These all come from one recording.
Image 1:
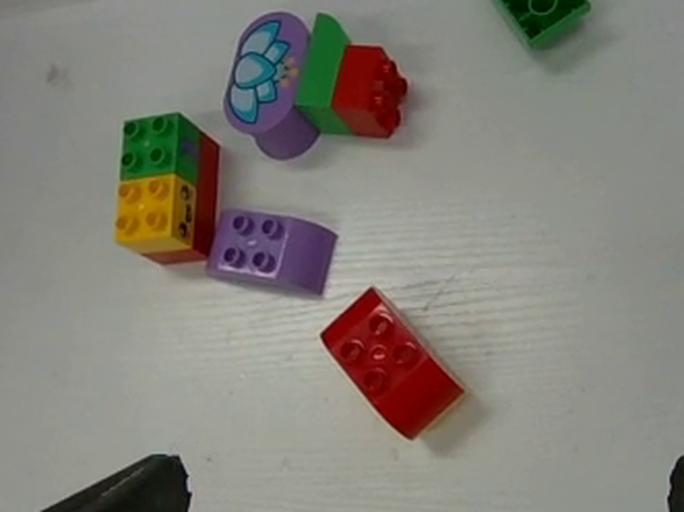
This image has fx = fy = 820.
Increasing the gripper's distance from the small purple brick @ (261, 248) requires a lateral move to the right.
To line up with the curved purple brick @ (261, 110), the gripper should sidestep left.
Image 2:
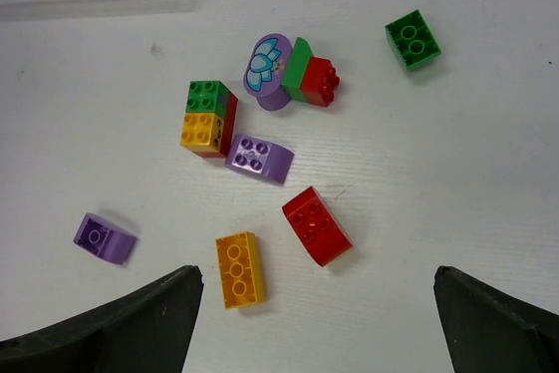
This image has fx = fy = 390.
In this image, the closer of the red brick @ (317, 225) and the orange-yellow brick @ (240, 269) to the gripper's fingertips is the red brick.
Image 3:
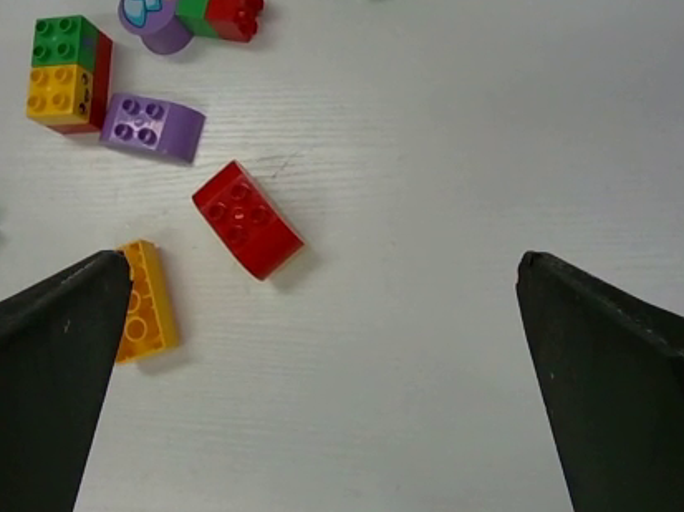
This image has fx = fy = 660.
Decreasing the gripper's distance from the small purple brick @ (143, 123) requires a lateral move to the left.
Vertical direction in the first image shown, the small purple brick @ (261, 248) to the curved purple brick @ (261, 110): up.
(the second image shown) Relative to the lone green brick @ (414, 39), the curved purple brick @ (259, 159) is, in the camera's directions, 13.6 cm left, 10.2 cm down and 1.7 cm forward.
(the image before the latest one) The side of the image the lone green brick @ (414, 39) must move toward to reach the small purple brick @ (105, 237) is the left.
